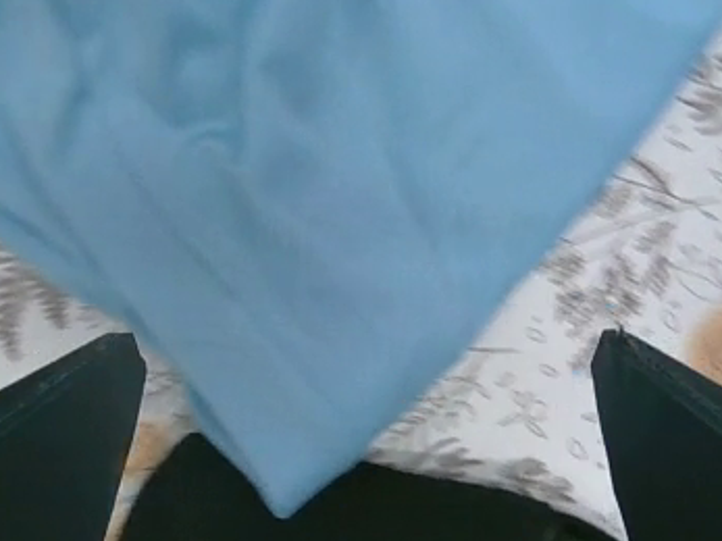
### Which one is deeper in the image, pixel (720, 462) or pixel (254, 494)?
pixel (254, 494)

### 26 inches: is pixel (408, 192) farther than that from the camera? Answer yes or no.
no

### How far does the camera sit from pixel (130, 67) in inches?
9.9 inches

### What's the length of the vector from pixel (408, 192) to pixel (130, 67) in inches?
3.9 inches

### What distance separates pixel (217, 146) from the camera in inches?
10.2 inches

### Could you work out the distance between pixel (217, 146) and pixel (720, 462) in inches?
7.7 inches

